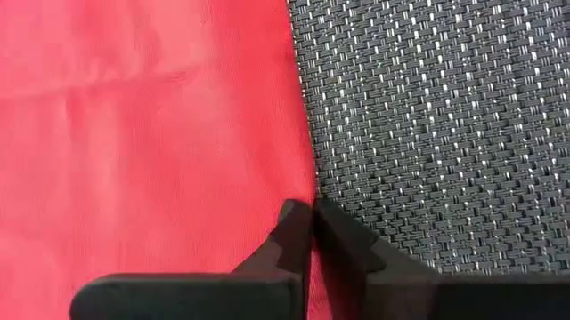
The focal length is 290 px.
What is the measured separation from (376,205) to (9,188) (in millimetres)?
167

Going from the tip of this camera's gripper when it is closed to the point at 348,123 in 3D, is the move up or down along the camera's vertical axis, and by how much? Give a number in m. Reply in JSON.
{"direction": "up", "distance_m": 0.033}

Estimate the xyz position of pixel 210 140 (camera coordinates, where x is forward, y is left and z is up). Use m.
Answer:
(0.115, 0.030, 0.009)

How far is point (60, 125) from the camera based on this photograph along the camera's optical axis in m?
0.131

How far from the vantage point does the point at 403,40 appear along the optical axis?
9.6 cm

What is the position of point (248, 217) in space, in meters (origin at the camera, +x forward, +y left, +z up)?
(0.112, 0.015, -0.021)

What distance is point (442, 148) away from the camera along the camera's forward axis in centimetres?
9.5

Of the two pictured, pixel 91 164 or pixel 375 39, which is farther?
pixel 91 164

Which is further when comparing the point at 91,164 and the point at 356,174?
the point at 91,164

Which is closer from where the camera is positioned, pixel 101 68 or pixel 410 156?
pixel 410 156

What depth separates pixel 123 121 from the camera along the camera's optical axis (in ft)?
0.407

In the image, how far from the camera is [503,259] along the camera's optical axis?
9.3cm

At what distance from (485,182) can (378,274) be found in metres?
0.061

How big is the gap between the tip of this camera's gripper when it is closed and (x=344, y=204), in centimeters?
1.4

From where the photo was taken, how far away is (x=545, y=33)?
8.9 centimetres

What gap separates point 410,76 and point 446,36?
0.017 m

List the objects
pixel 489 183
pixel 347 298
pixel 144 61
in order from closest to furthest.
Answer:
pixel 347 298 < pixel 489 183 < pixel 144 61

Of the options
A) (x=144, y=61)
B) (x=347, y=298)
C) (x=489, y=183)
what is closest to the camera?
(x=347, y=298)

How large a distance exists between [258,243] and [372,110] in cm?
6.4

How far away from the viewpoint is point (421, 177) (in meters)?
0.096

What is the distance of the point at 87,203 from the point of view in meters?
0.129

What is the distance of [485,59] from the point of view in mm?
92

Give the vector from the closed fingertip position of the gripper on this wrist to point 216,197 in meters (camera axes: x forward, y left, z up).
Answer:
(0.006, 0.038, 0.005)

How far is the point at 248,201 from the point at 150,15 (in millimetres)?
85

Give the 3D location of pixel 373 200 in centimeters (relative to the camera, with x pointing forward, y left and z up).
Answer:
(9.9, -3.0, -1.3)

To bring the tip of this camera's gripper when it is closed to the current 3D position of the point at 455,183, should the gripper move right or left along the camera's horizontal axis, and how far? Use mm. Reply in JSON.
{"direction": "right", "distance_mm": 45}

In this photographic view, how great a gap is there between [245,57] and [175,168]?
0.174ft
